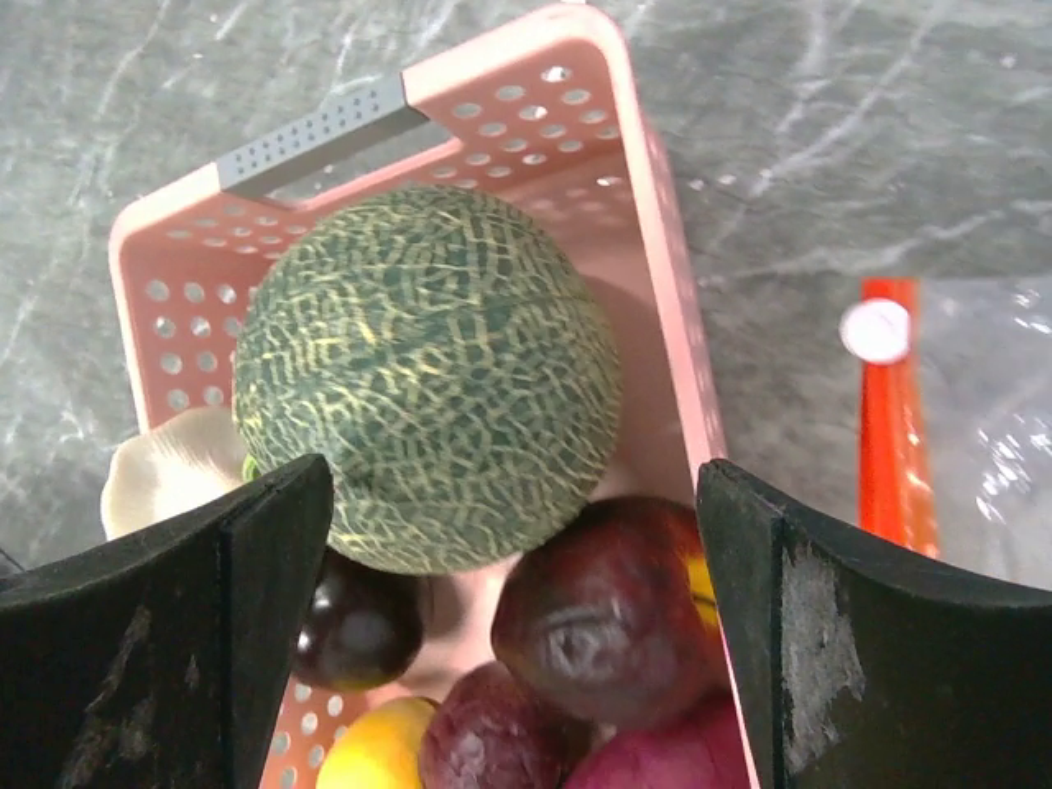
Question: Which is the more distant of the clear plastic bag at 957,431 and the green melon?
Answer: the clear plastic bag

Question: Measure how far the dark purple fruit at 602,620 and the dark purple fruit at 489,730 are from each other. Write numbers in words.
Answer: eight centimetres

